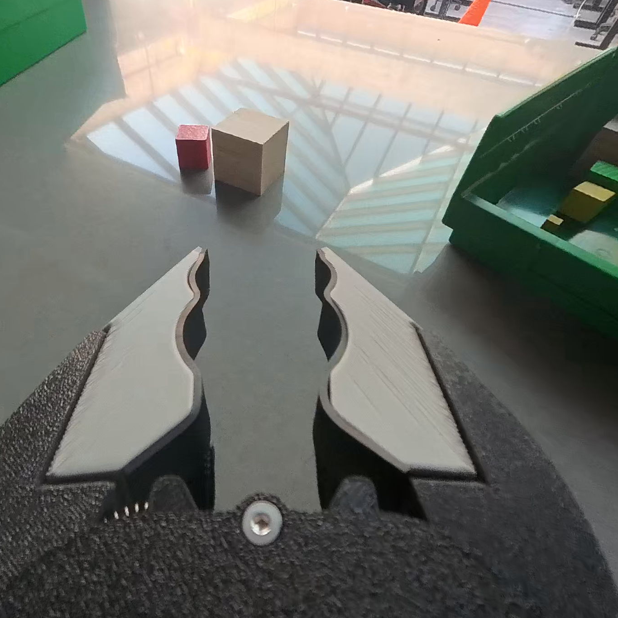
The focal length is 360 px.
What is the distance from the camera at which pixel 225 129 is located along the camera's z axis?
29.5 cm

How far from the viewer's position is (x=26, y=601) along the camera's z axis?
0.04 meters

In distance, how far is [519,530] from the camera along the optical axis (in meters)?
0.06

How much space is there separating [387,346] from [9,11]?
609 mm

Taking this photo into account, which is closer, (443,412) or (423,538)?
(423,538)

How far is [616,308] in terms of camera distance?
251 millimetres

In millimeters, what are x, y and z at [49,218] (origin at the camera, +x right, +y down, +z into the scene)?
(-217, -76, 273)

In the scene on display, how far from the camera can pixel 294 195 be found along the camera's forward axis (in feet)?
1.09

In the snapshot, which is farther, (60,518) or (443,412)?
(443,412)

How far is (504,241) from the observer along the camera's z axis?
27.4 cm

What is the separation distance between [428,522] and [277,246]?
0.814ft

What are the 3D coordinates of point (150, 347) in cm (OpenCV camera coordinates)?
(-3.8, 0.9, 8.3)

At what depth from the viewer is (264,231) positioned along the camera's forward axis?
299 millimetres

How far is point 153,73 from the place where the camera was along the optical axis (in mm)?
467

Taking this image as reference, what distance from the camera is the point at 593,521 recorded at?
202mm

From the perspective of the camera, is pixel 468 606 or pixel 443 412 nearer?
pixel 468 606

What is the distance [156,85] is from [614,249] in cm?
52.7

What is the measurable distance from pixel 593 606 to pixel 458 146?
1.495 ft

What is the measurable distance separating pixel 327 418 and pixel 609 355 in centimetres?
27.2

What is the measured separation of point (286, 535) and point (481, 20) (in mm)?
5712

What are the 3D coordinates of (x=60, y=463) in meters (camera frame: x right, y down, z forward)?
(-0.043, 0.026, 0.060)
